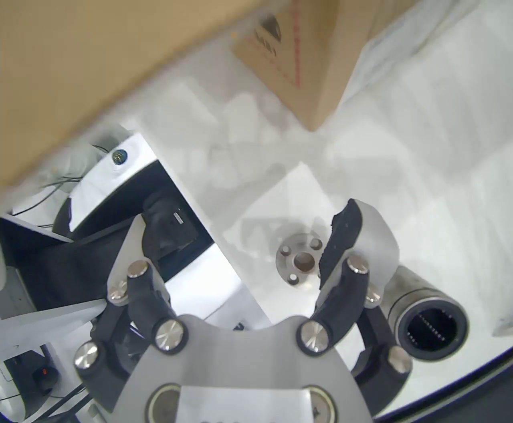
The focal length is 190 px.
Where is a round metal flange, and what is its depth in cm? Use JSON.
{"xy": [297, 263], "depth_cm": 19.4}
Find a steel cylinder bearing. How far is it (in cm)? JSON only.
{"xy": [431, 316], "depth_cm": 12.8}
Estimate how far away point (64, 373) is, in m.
1.031
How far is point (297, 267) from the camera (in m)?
0.193
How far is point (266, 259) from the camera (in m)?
0.218
